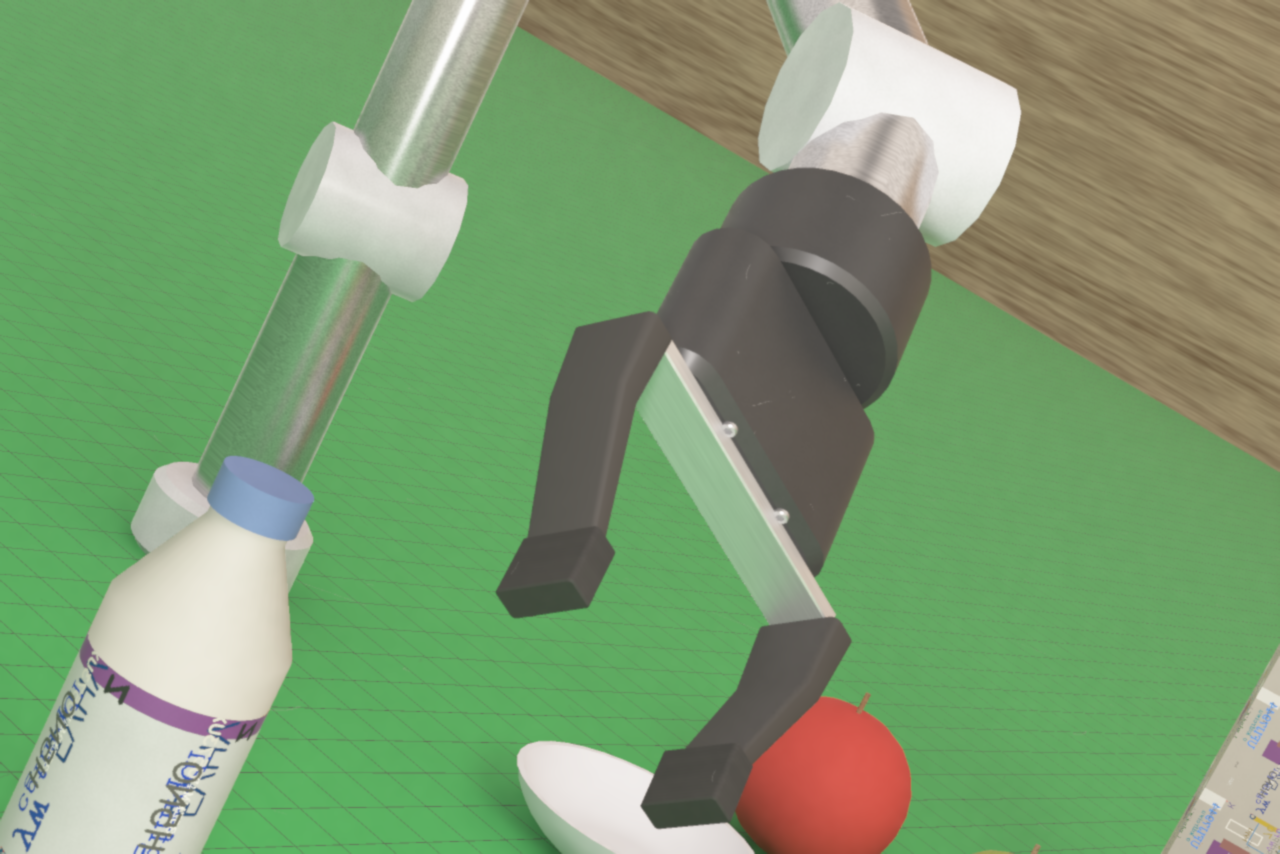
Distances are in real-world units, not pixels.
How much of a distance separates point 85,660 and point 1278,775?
566mm

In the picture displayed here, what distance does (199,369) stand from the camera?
1.566 meters

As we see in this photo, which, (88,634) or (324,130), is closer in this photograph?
(88,634)

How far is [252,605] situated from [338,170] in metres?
0.405

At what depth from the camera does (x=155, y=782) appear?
81.3cm

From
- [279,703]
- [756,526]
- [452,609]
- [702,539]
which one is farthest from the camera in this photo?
[702,539]

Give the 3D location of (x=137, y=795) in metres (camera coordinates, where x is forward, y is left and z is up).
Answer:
(0.813, 0.152, -0.112)

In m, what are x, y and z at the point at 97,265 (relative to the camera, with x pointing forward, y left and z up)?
(1.681, 0.340, 0.101)

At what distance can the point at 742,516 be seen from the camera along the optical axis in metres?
0.782

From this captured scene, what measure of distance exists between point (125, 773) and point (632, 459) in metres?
1.077

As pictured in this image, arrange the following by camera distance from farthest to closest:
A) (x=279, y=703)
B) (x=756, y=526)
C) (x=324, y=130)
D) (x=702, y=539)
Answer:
1. (x=702, y=539)
2. (x=324, y=130)
3. (x=279, y=703)
4. (x=756, y=526)

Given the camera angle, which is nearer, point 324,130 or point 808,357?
point 808,357

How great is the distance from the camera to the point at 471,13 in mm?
1179

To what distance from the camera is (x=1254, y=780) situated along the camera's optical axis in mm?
1163

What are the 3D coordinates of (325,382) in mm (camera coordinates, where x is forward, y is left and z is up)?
(1217, 143, 20)

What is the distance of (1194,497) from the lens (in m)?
3.017

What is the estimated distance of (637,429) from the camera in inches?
77.74

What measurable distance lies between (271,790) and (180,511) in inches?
8.20

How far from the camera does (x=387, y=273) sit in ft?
3.953

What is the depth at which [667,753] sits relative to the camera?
75.4 cm

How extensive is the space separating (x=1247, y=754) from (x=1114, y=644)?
35.39 inches

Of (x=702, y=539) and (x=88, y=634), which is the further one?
(x=702, y=539)

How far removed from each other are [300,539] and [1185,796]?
720mm
